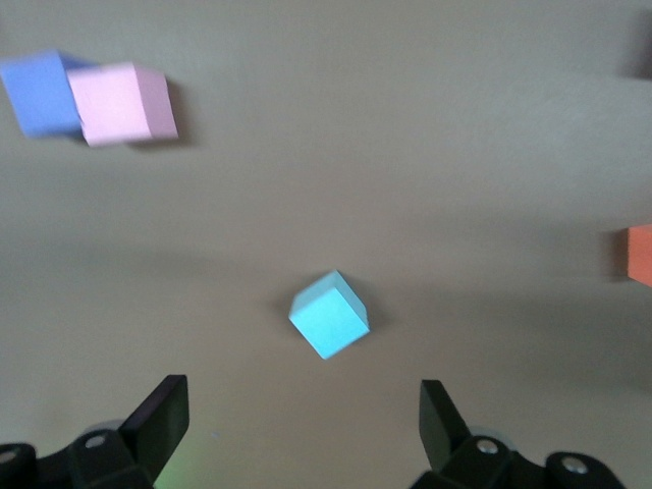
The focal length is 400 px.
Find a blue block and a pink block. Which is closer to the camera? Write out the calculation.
Blue block: at (329, 315), depth ~ 39.4 cm
Pink block: at (120, 99), depth ~ 35.1 cm
Depths: 35.1 < 39.4
Answer: pink block
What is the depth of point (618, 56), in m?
0.383
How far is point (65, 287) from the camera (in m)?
0.466
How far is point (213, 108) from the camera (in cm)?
40.8
